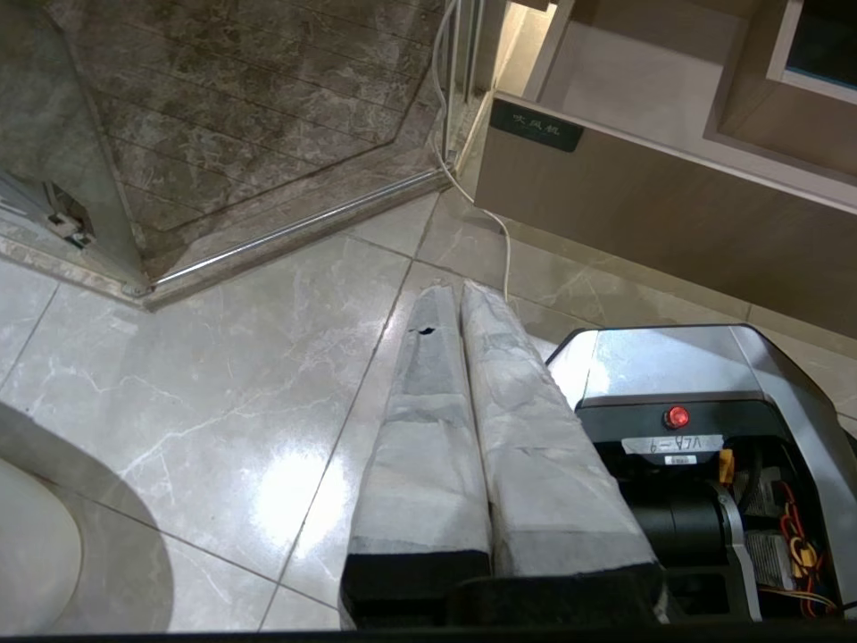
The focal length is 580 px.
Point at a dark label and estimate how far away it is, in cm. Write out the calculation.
Pixel: (534, 126)
Edge pixels: (491, 111), (578, 140)
Span in pixels = sqrt((578 - 491)**2 + (140 - 111)**2) = 92 px
Actual span ~ 9.6 cm
Depth = focal length * actual span / span in pixels = 580 * 9.6 / 92 = 60.5 cm
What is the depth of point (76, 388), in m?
0.936
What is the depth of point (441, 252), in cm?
100.9
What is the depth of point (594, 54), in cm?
82.7
